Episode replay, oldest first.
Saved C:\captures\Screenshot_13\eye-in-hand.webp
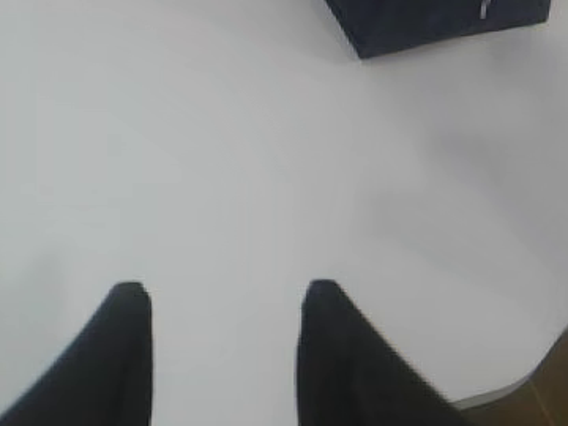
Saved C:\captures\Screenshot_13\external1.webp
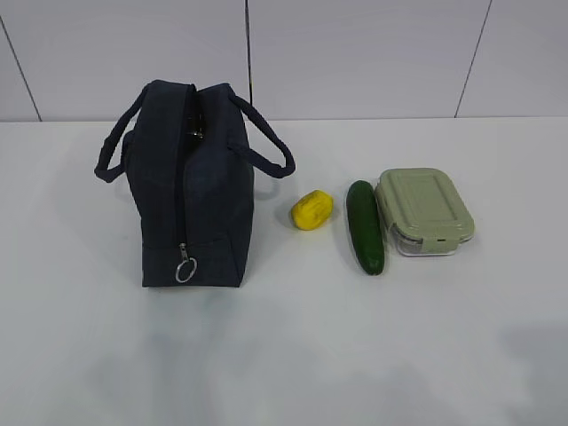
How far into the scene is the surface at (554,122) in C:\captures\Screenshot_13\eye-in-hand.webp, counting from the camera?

Approximately 43.4 cm.

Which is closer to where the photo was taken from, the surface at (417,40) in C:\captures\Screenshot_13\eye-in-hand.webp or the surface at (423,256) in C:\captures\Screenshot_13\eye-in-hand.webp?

The surface at (423,256) in C:\captures\Screenshot_13\eye-in-hand.webp.

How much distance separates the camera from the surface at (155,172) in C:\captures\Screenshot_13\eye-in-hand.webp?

Approximately 42.0 cm.

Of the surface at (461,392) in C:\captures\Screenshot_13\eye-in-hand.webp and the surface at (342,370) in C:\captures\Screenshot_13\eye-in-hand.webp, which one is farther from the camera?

The surface at (461,392) in C:\captures\Screenshot_13\eye-in-hand.webp.

